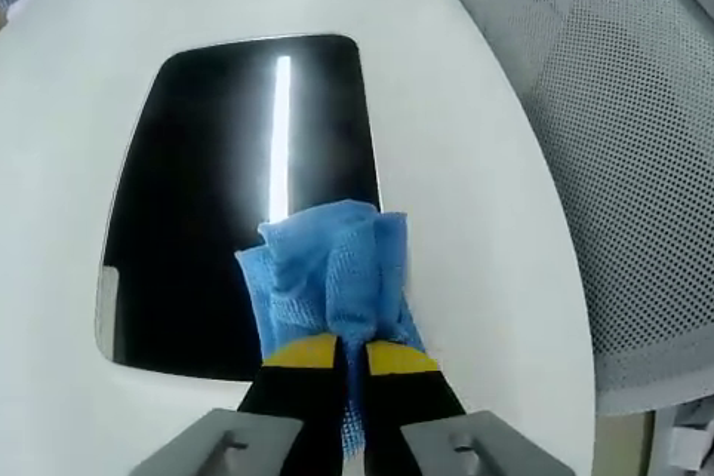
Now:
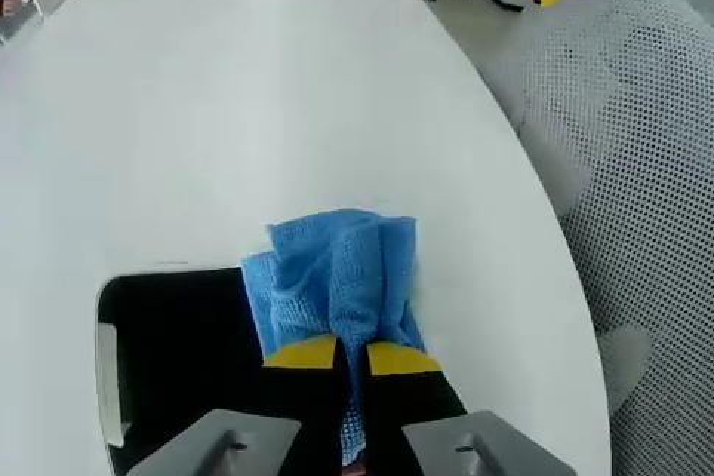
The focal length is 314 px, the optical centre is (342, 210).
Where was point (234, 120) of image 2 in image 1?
out of view
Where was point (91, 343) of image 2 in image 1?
[142, 96]
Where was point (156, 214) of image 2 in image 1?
[214, 29]
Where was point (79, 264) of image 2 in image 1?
[145, 60]
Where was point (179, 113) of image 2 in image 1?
out of view
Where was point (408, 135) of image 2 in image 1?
[386, 0]
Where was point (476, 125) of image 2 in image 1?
[435, 2]
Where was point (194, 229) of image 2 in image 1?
[241, 31]
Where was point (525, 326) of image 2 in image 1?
[459, 88]
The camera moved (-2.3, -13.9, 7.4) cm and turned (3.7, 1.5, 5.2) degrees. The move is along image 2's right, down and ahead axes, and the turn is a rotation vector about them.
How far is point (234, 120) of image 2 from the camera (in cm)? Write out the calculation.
Match in image 1: out of view, so can't triangulate
Depth ≈ 19.7 cm
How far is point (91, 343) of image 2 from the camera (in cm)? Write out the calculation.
Match in image 1: (142, 96)
Lens distortion: too large to triangulate
Depth ≈ 12.6 cm
